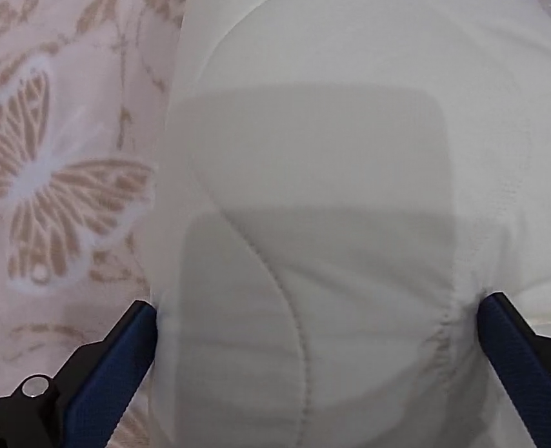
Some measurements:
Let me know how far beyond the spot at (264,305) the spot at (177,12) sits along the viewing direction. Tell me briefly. About 8.9 cm further away.
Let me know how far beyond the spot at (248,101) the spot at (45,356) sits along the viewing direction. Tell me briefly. About 2.1 cm further away.
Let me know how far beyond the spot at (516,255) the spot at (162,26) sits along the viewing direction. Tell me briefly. About 7.8 cm further away.
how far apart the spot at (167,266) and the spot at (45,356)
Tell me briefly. About 7.6 cm apart.
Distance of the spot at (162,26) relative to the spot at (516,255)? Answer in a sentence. The distance is about 19.8 cm.
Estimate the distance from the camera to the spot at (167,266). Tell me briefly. Approximately 11.8 cm.
